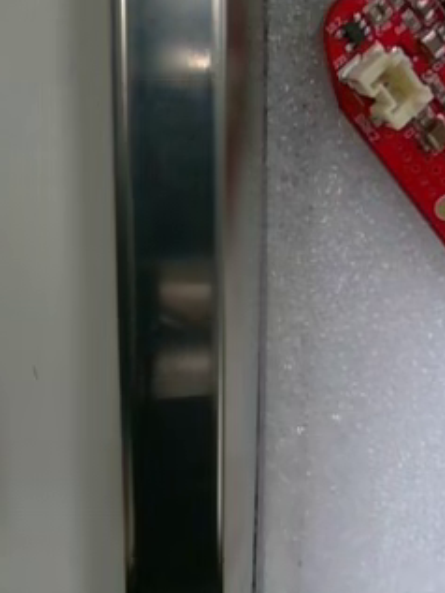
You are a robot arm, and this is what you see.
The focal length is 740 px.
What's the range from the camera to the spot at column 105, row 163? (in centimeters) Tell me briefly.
The camera is 10.6 cm from the spot at column 105, row 163.
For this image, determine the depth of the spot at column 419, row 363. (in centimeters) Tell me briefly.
It's about 10.9 cm away.
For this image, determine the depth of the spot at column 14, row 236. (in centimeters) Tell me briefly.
Estimated at 10.9 cm.
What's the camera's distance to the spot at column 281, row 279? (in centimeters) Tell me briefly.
Depth: 10.3 cm.
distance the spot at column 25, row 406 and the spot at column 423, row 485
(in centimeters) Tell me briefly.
Roughly 6.3 cm in a straight line.
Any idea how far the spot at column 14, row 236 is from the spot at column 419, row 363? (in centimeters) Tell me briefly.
My estimate is 6.3 cm.
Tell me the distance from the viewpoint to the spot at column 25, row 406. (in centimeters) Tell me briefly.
Estimated at 11.5 cm.
